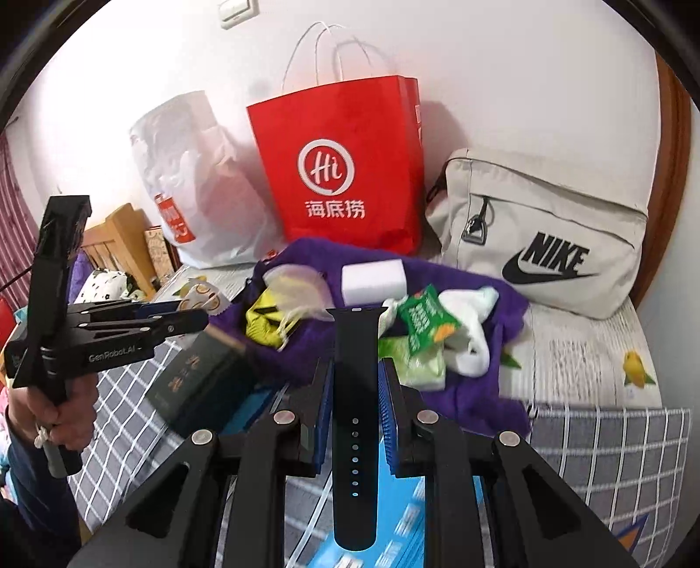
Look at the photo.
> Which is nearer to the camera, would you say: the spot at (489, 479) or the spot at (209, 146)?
the spot at (489, 479)
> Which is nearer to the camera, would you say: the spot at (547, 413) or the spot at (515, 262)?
the spot at (547, 413)
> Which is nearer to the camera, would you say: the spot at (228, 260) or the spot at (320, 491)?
the spot at (320, 491)
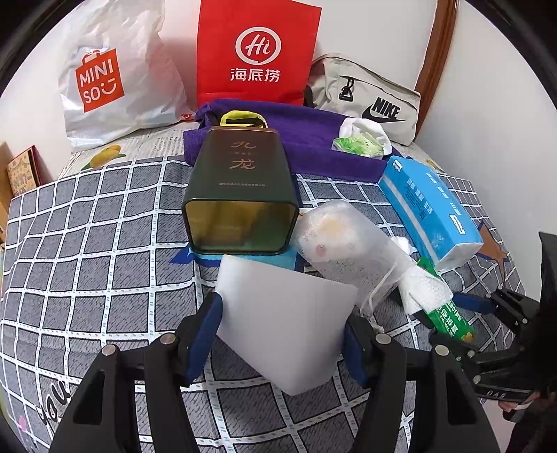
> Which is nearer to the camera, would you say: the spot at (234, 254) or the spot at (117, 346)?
the spot at (117, 346)
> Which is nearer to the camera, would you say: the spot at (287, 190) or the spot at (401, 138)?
the spot at (287, 190)
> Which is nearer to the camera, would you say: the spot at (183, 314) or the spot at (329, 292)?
the spot at (329, 292)
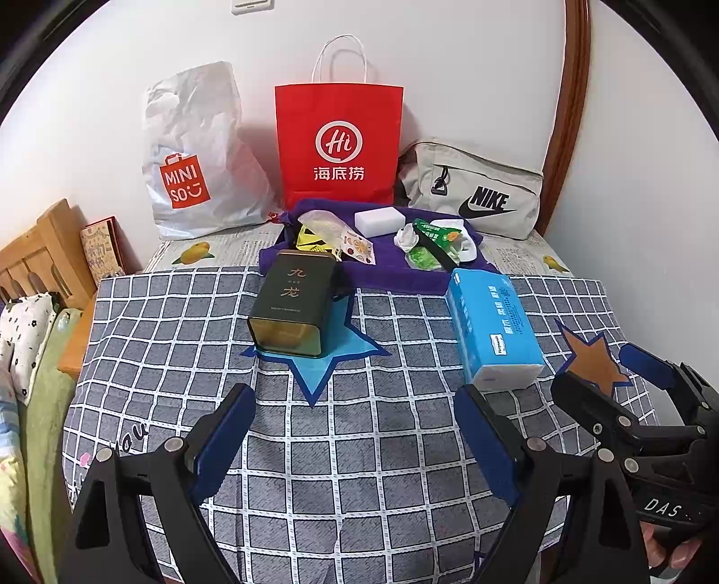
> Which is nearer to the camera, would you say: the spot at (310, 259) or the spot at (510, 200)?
the spot at (310, 259)
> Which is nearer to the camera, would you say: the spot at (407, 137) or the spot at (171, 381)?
the spot at (171, 381)
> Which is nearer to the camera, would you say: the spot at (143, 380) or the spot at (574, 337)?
the spot at (143, 380)
